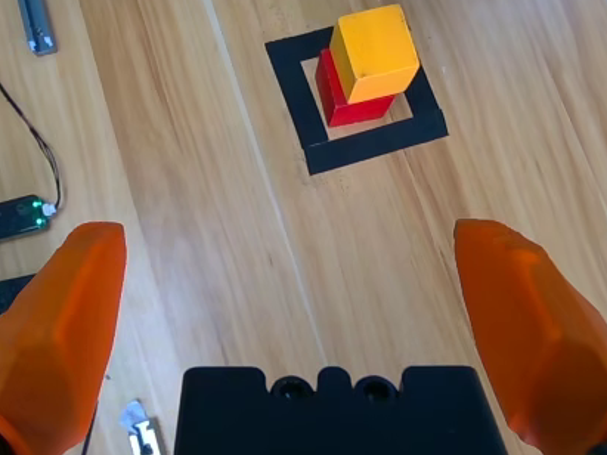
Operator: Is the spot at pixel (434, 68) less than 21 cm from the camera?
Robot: No.
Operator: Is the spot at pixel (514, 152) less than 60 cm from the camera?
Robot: Yes.
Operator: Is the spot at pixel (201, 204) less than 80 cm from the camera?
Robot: Yes.
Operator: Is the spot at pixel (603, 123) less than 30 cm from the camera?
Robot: No.
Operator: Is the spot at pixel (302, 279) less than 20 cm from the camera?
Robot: No.
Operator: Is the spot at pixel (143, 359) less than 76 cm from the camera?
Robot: Yes.
